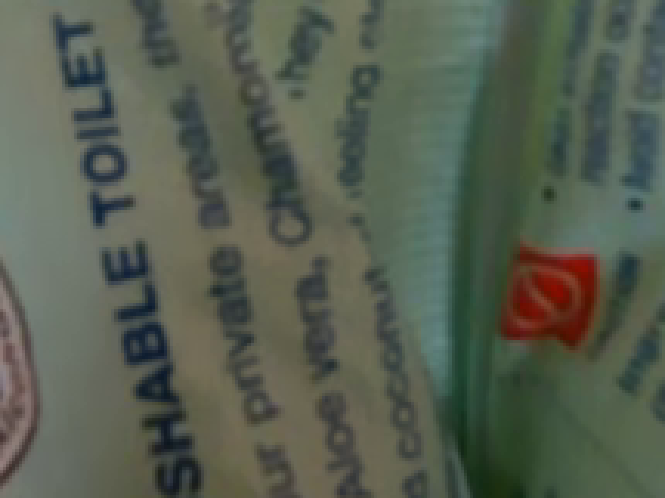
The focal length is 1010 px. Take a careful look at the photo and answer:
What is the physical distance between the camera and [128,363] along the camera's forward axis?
61 millimetres

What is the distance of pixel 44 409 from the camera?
0.062m

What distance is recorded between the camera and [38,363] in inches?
2.42

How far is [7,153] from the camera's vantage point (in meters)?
0.060

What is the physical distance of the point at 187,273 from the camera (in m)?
0.060

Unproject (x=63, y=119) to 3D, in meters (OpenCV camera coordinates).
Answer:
(-0.016, -0.008, 0.059)

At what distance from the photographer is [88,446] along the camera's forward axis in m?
0.061

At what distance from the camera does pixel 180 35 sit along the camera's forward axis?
5.9 centimetres

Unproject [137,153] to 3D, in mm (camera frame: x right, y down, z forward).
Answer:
(-12, -6, 59)

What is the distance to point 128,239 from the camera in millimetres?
60

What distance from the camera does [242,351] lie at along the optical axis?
61 mm
